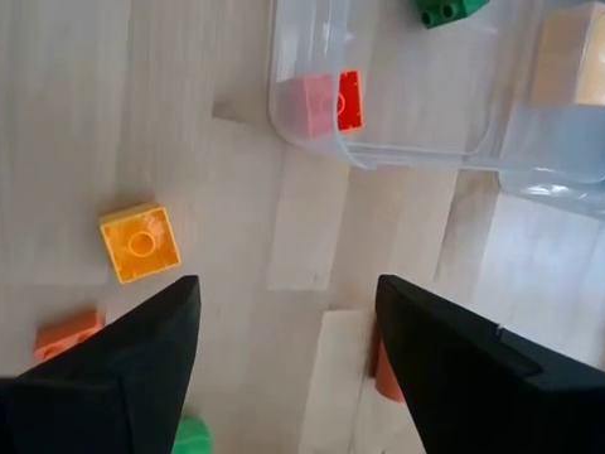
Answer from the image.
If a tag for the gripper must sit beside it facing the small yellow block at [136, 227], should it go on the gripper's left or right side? Left.
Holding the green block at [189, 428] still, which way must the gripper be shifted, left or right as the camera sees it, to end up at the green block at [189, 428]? Left.
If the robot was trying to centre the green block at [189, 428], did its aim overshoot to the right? Yes.
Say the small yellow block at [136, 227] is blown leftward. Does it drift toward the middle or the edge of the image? The edge.
